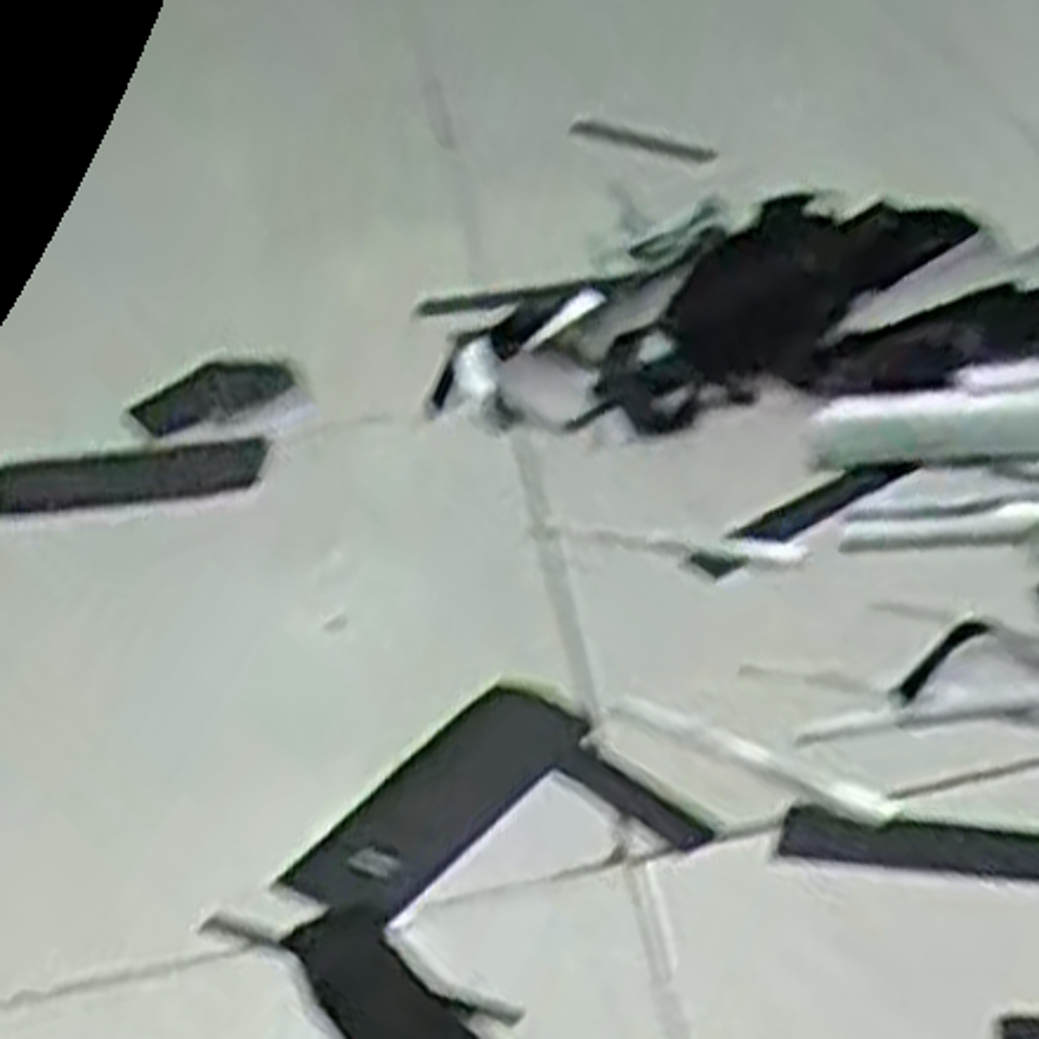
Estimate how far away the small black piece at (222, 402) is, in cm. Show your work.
Endpoints: (131, 420), (291, 366)
Actual span ≈ 9.5 cm
Span in pixels = √((291 − 131)² + (420 − 366)²) = 169 px
Focal length ≈ 1820 px
Depth = focal length × actual span ÷ span in pixels = 1820 × 9.5 ÷ 169 = 102.3 cm
